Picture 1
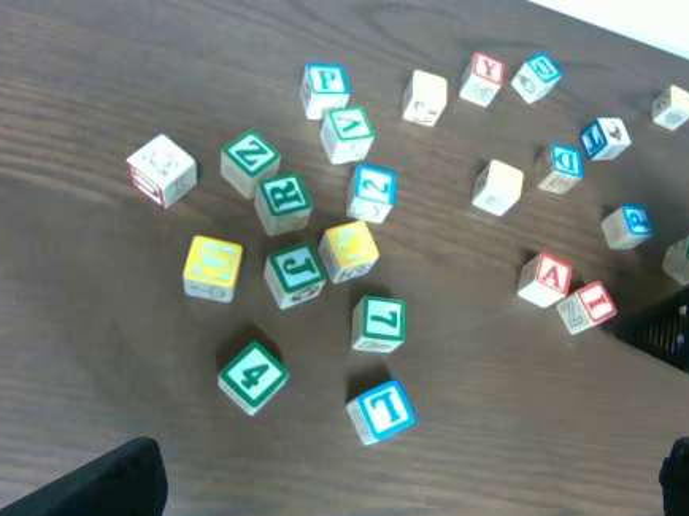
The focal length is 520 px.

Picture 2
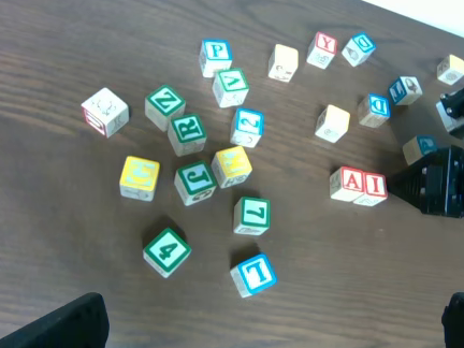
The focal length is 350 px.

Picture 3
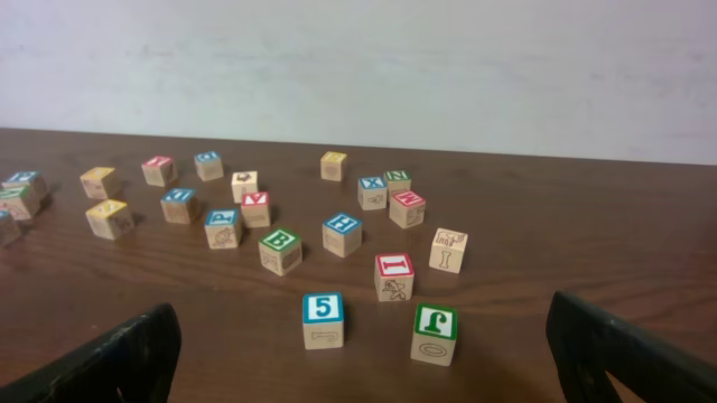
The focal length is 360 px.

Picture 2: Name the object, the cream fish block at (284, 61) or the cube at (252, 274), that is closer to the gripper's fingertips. the cube
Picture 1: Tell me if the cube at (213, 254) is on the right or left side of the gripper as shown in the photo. left
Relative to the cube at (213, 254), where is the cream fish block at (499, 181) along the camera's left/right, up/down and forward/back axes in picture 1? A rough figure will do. right by 0.20 metres, up by 0.07 metres, forward by 0.10 metres
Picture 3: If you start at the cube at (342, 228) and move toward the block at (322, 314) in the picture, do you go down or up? down
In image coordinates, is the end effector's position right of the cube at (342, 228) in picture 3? yes
